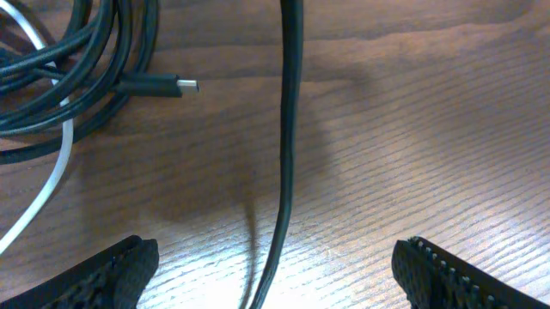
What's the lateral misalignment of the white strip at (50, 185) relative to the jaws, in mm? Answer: Approximately 85 mm to the left.
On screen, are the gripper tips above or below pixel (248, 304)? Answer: The gripper tips appear above pixel (248, 304) in the 2D image.
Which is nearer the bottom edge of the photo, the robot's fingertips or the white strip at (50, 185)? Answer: The robot's fingertips are closer to the bottom edge than the white strip at (50, 185).
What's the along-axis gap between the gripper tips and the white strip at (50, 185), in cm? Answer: Approx. 1.7 cm.
